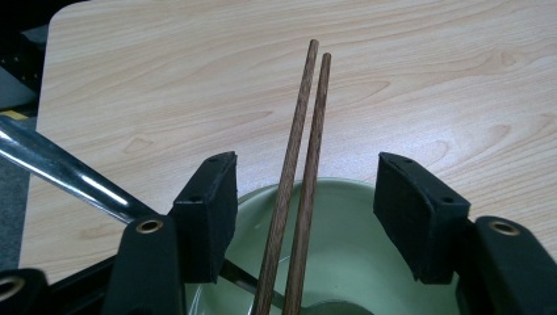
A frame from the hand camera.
> nearer the camera? the green bowl at pixel column 367, row 276 or the metal spoon handle at pixel column 59, row 172
The metal spoon handle
> How much distance separates the camera from the spot at pixel column 184, row 78?
Around 23.6cm
> The metal spoon handle at pixel column 59, row 172 to the spot at pixel column 93, row 219, how far?
Around 12.3cm
> please estimate depth for the spot at pixel column 93, row 219
Around 18.7cm
> Say the depth of the spot at pixel column 369, row 95.
Around 22.4cm
